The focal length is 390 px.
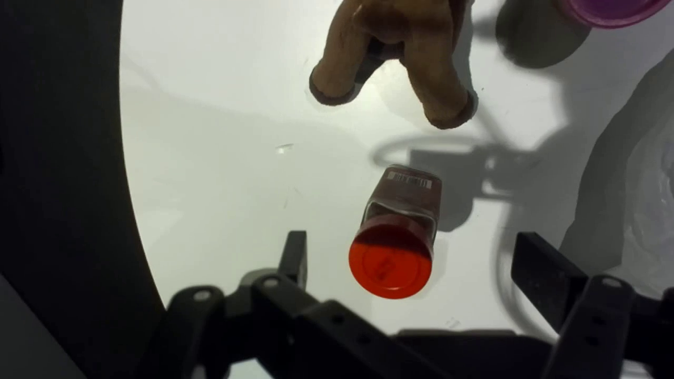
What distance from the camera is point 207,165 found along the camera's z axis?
339mm

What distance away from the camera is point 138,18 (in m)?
0.309

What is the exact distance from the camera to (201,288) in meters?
0.109

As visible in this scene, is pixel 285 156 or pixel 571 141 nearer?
pixel 571 141

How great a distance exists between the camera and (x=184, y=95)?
0.322 m

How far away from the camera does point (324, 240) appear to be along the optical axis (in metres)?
0.333

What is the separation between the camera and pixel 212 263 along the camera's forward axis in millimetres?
377

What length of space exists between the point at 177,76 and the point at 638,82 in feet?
1.069

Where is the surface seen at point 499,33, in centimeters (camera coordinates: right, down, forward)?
(10.2, -10.0, 24.4)

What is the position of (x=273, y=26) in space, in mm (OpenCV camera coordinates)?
(-48, -121, 282)

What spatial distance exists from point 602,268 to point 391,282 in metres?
0.178

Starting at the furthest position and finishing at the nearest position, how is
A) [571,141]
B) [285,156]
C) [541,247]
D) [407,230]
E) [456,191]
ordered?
1. [285,156]
2. [456,191]
3. [571,141]
4. [407,230]
5. [541,247]

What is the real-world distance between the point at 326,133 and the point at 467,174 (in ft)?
0.357

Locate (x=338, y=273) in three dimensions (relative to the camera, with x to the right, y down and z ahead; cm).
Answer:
(0.0, 7.2, 34.0)

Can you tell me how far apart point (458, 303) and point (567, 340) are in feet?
0.809

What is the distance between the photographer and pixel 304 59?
0.931 feet

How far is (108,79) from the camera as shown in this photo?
1.106ft

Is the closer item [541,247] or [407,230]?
[541,247]

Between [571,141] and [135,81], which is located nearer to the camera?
[571,141]

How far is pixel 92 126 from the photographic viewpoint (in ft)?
1.181

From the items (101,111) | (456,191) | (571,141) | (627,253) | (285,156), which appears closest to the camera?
(627,253)

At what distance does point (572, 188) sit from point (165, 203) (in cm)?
34.0

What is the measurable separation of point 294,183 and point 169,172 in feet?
0.403
